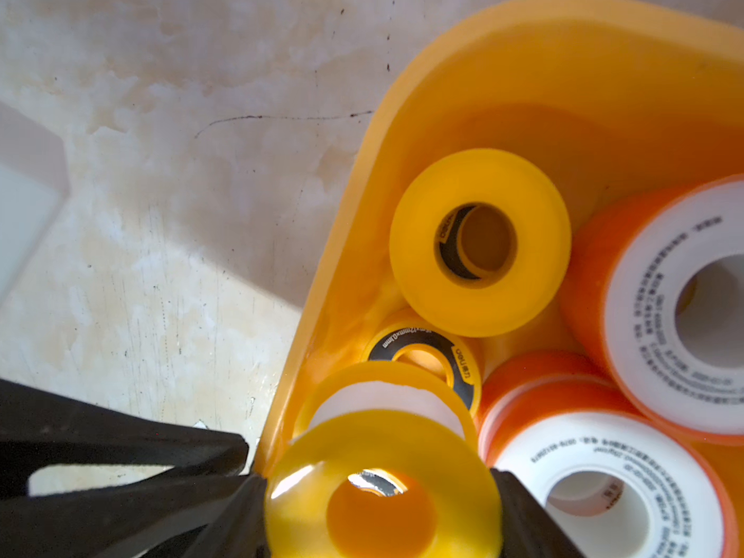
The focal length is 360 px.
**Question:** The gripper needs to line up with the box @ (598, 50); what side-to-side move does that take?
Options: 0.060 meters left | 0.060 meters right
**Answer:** 0.060 meters right

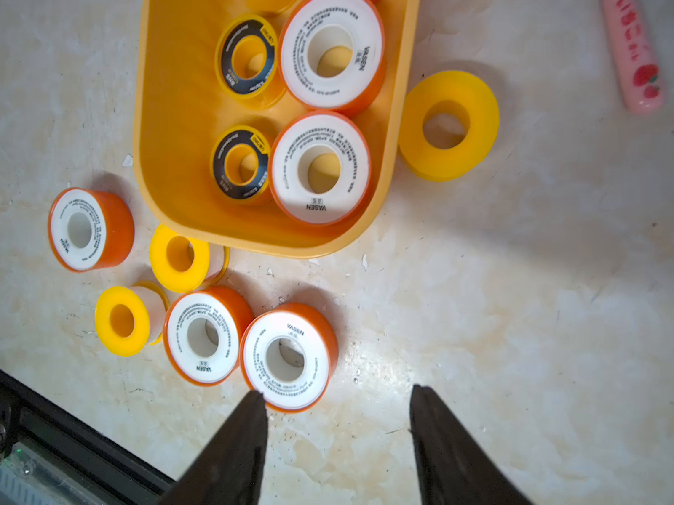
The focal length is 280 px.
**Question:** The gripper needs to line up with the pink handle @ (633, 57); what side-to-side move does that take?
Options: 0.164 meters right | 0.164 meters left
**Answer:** 0.164 meters right

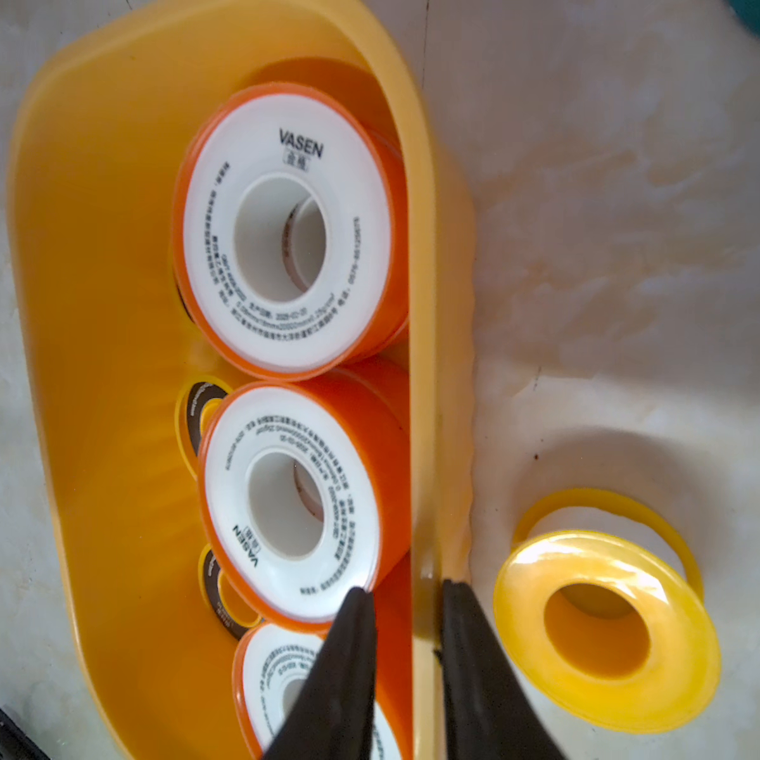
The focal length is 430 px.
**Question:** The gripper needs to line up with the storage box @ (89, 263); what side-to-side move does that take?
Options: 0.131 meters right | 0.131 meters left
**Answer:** 0.131 meters left

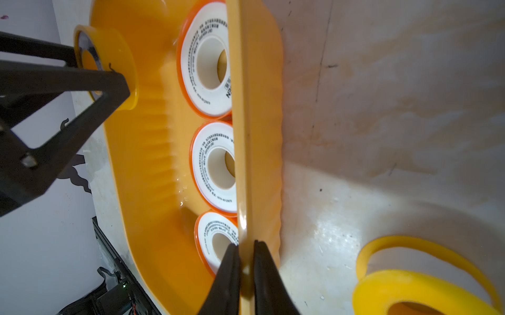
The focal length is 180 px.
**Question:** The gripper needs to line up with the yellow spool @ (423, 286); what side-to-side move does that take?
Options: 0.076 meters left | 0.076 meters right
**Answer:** 0.076 meters right

